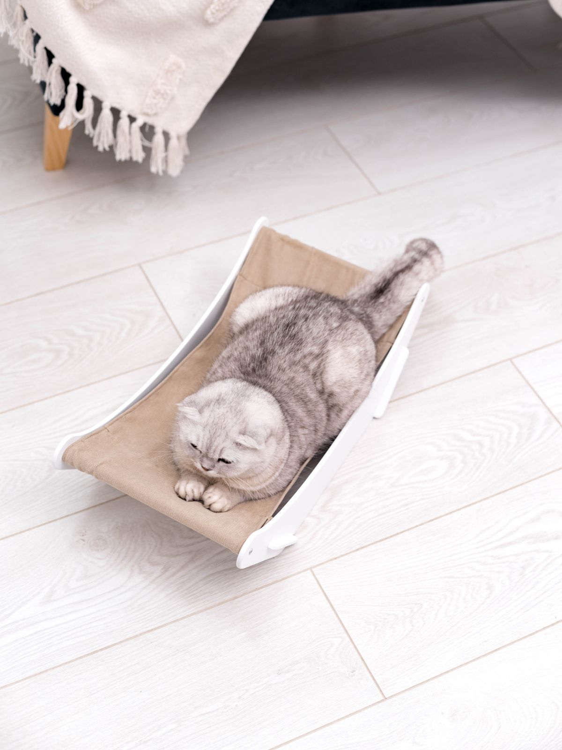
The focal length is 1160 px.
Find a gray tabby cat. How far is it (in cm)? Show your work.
Position in the image: (288, 381)
Opposite edges: (181, 496), (423, 239)
Size in the image = sqrt((423 - 181)^2 + (496 - 239)^2) = 353 px
Actual size: about 37.6 cm
Depth = focal length * actual size / size in the image = 1160 * 37.6 / 353 = 123.6 cm
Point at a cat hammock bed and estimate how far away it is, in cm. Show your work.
Position in the image: (185, 371)
Opposite edges: (146, 503), (362, 269)
Size in the image = sqrt((362 - 146)^2 + (503 - 269)^2) = 318 px
Actual size: about 34.2 cm
Depth = focal length * actual size / size in the image = 1160 * 34.2 / 318 = 124.8 cm
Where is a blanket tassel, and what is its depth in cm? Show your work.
Position in the image: (158, 153)
Opposite edges: (157, 174), (159, 127)
Size in the image = sqrt((159 - 157)^2 + (174 - 127)^2) = 47 px
Actual size: about 5.9 cm
Depth = focal length * actual size / size in the image = 1160 * 5.9 / 47 = 145.6 cm
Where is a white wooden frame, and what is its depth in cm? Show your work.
Position in the image: (331, 457)
Opposite edges: (55, 466), (403, 367)
Size in the image = sqrt((403 - 55)^2 + (466 - 367)^2) = 362 px
Actual size: about 39.2 cm
Depth = focal length * actual size / size in the image = 1160 * 39.2 / 362 = 125.6 cm
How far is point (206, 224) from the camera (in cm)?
153.2
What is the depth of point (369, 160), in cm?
160.9
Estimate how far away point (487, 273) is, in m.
1.49
